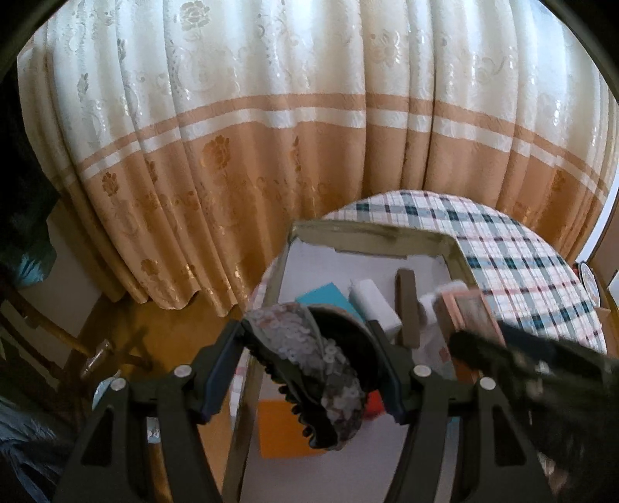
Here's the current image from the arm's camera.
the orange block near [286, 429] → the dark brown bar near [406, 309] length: 141 mm.
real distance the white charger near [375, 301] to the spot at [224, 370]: 137 mm.
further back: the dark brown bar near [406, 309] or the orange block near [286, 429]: The dark brown bar.
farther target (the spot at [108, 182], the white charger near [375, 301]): The spot at [108, 182].
